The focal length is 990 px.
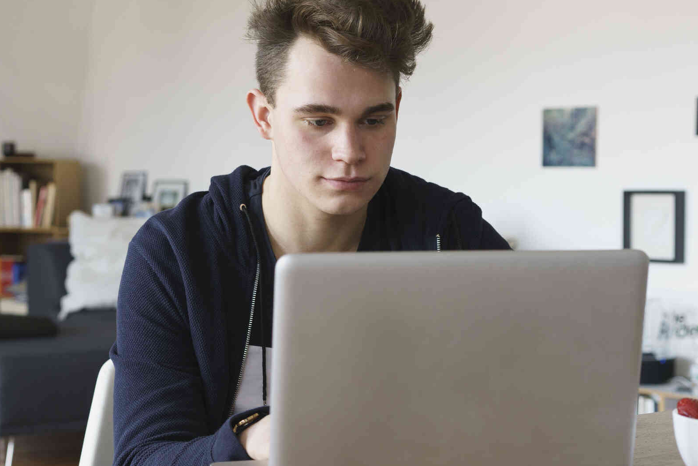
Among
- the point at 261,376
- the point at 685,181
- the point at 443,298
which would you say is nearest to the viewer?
the point at 443,298

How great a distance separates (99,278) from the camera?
15.3 ft

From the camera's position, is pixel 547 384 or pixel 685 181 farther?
pixel 685 181

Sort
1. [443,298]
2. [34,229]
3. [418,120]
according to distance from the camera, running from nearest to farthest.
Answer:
[443,298] → [418,120] → [34,229]

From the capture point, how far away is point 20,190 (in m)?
6.15

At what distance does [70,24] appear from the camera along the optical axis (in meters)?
6.35

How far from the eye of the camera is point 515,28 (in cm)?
390

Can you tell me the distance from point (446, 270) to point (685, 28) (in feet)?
9.52

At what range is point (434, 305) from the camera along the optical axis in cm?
81

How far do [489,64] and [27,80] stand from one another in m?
3.48

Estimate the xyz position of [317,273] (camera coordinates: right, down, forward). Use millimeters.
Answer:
(-25, 32, 782)

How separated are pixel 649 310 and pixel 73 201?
4017 mm

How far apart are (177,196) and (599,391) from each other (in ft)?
15.9

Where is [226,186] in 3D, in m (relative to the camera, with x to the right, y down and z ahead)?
(-0.19, -0.07, 1.56)

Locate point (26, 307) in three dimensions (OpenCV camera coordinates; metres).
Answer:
(-1.80, 0.42, 5.56)

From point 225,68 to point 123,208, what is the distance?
1203 millimetres

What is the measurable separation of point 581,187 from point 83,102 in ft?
12.8

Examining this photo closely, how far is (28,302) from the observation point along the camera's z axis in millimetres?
5153

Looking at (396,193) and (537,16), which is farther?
(537,16)

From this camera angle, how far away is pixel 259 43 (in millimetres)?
1513

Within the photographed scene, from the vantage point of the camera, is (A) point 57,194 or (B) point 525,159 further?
(A) point 57,194

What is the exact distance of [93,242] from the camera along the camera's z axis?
477 centimetres

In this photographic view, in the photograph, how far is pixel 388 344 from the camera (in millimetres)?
808
